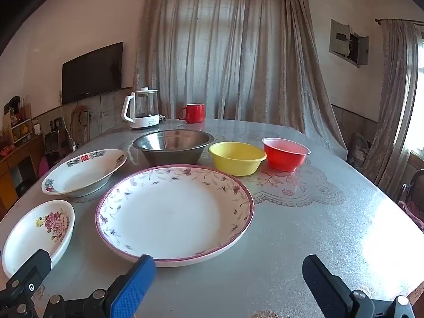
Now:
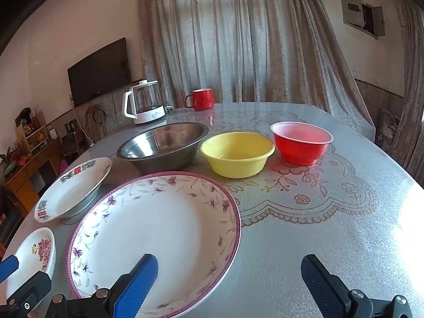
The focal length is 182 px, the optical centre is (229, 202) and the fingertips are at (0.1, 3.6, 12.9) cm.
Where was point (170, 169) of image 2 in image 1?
[182, 163]
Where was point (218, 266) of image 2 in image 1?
[238, 225]
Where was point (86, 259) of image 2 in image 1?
[112, 226]
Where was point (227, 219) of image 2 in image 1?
[238, 198]
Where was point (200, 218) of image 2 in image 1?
[216, 198]
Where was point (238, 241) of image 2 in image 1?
[252, 210]
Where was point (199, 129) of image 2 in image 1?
[204, 137]
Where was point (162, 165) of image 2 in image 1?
[172, 160]
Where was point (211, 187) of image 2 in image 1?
[223, 177]
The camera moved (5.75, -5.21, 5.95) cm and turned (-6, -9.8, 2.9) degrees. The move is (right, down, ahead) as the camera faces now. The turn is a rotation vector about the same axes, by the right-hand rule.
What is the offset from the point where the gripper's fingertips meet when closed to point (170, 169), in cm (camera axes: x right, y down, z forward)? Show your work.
Same point in image 1: (182, 163)
Lens distortion: small
Corrected for the turn = (182, 163) rotated by (6, 9.8, -2.9) degrees = (211, 146)
Parallax in x = 211 - 170 = 41 px
Pixels from centre = 211 - 229 = -18 px
Depth = (focal length * move right - pixels from centre * move ahead) / parallax = (182 * 5.75 - (-18) * 5.95) / 41 = (1046.5 - (-107.1)) / 41 = 1153.6 / 41 = 28.1 cm
Right of the camera ≈ -9.6 cm
Down from the camera ≈ -5.5 cm
From the fingertips = (right, down, depth) - fingertips = (-9.6, -5.5, 28.1) - (0.1, 3.6, 12.9) = (-9.7, -9.1, 15.2) cm
Between the fingers? no
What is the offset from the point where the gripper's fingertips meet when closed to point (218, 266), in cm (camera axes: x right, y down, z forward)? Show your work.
Same point in image 1: (238, 225)
Lens distortion: small
Corrected for the turn = (238, 225) rotated by (6, 9.8, -2.9) degrees = (270, 205)
Parallax in y = 205 - 266 = -61 px
Pixels from centre = 205 - 202 = 3 px
Depth = (focal length * move down - pixels from centre * move ahead) / parallax = (182 * (-5.21) - 3 * 5.95) / (-61) = (-948.22 - 17.85) / (-61) = -966.07 / (-61) = 15.8 cm
Right of the camera ≈ -1.0 cm
Down from the camera ≈ 5.8 cm
From the fingertips = (right, down, depth) - fingertips = (-1.0, 5.8, 15.8) - (0.1, 3.6, 12.9) = (-1.1, 2.2, 2.9) cm
Between the fingers? no
